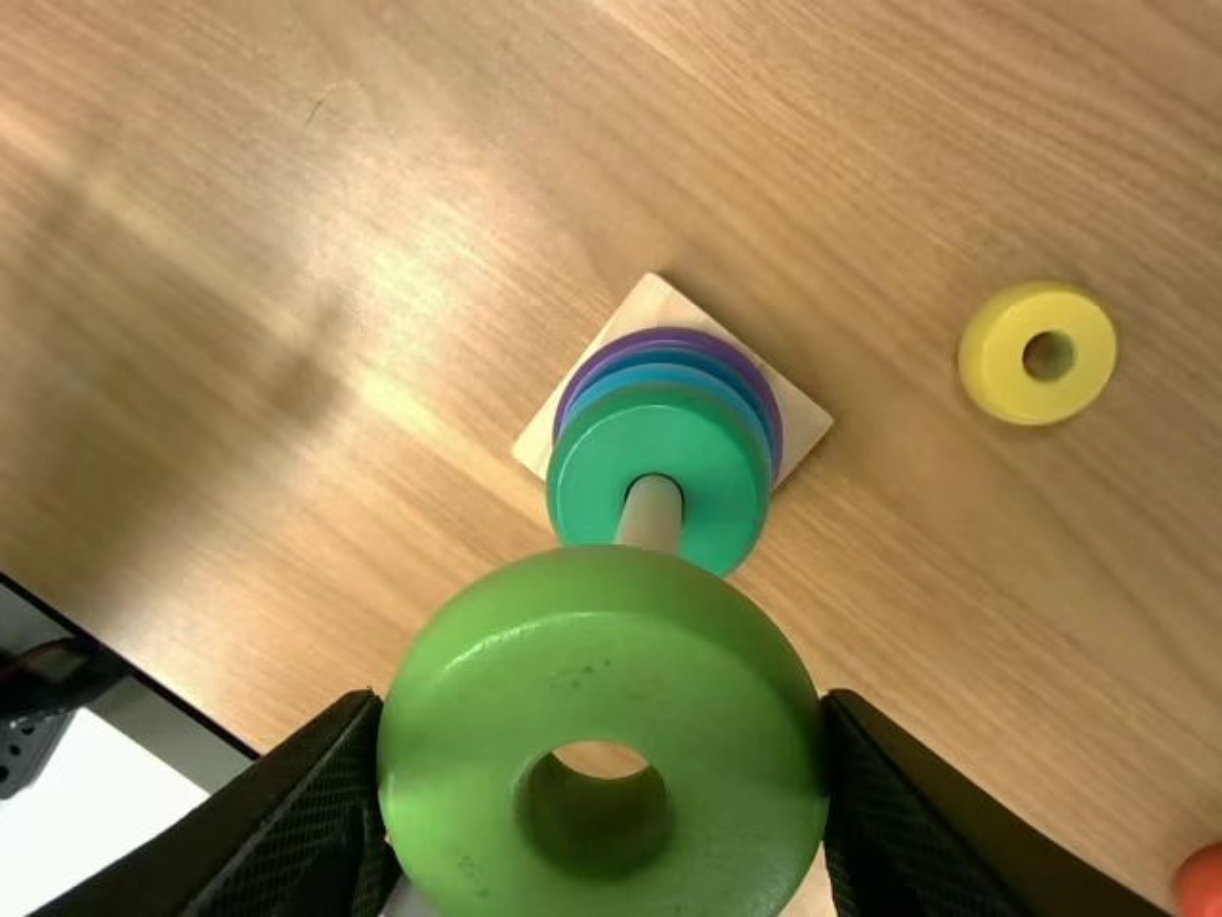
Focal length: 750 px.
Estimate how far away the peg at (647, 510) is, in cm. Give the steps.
True size ≈ 1.3 cm
Opposite edges: (623, 506), (680, 517)
Apparent size = √((680 − 623)² + (517 − 506)²) = 58 px
Distance = focal length × true size / apparent size = 750 × 1.3 / 58 = 16.8 cm
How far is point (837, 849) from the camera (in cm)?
8.6
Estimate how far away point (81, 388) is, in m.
0.310
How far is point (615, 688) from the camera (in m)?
0.078
